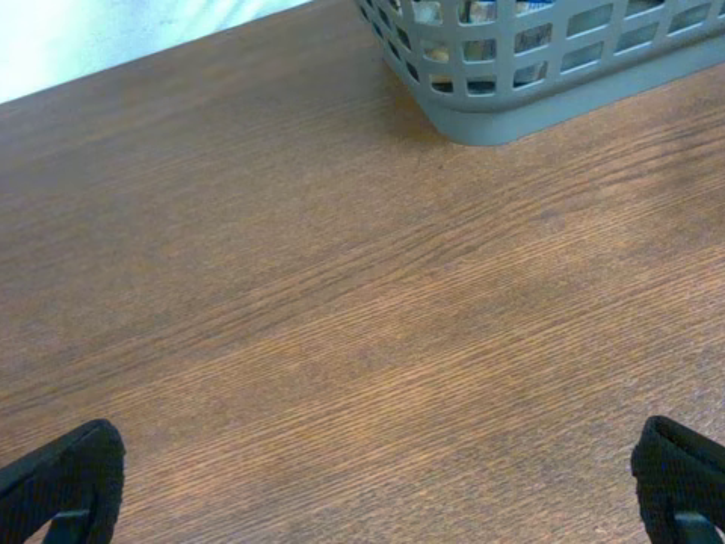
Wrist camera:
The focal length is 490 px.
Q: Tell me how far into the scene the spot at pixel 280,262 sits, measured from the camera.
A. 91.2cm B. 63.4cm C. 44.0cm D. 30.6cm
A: D.
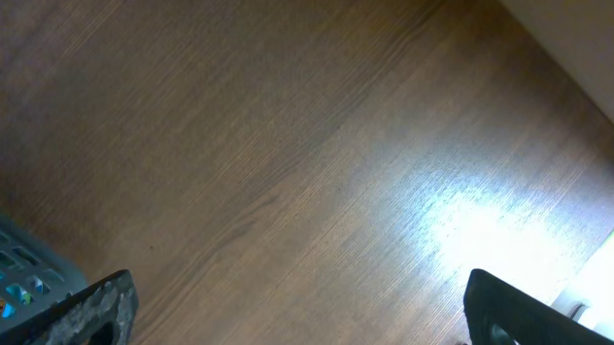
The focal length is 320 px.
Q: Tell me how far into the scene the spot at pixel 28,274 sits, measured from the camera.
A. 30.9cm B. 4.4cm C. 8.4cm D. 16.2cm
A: A.
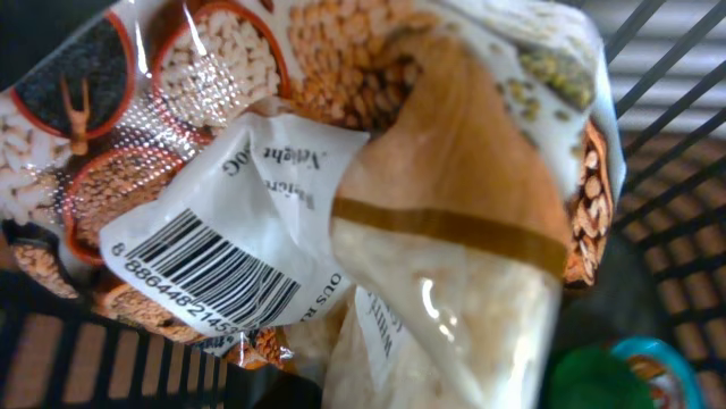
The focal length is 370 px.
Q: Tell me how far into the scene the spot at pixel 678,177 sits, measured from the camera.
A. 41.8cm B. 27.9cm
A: B.
